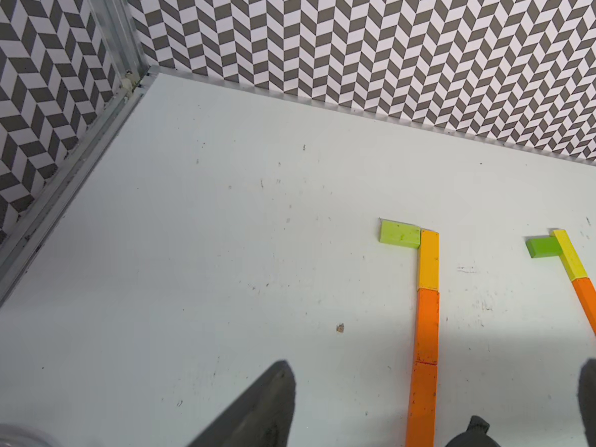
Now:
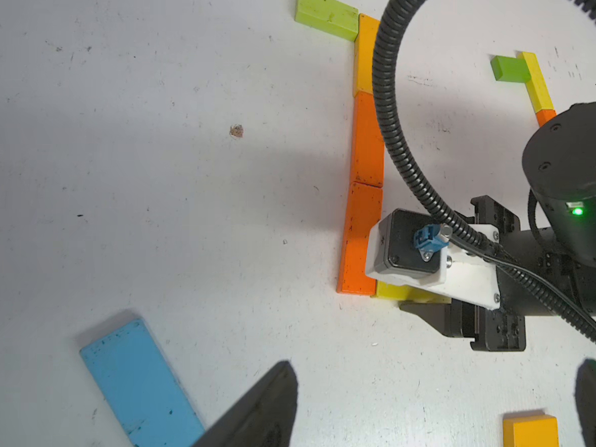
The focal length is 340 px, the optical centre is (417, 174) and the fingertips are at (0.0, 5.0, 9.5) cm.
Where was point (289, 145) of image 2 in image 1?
[372, 335]
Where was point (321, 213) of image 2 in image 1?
[392, 388]
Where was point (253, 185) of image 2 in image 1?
[348, 367]
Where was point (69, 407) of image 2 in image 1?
out of view
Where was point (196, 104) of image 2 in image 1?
[318, 311]
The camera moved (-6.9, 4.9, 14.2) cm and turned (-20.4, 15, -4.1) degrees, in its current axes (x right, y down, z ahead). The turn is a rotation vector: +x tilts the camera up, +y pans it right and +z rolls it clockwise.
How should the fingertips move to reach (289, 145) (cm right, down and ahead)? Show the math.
In image 1: (372, 335)
Lens distortion: small, but non-square pixels can throw off triangulation
Estimated depth ~ 29.5 cm
Right of the camera ~ -11.2 cm
Down from the camera ~ -2.3 cm
Offset = (right, down, depth) - fingertips = (-11.2, -2.3, 29.5) - (0.0, 5.0, 9.5) = (-11.2, -7.3, 20.0) cm
Is that point where the fingertips would close? no
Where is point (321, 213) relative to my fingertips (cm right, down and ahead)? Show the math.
In image 1: (392, 388)
Lens distortion: small, but non-square pixels can throw off triangulation
Estimated depth ~ 29.3 cm
Right of the camera ~ -8.3 cm
Down from the camera ~ 3.2 cm
Offset = (right, down, depth) - fingertips = (-8.3, 3.2, 29.3) - (0.0, 5.0, 9.5) = (-8.3, -1.8, 19.8) cm
Is that point where the fingertips would close? no
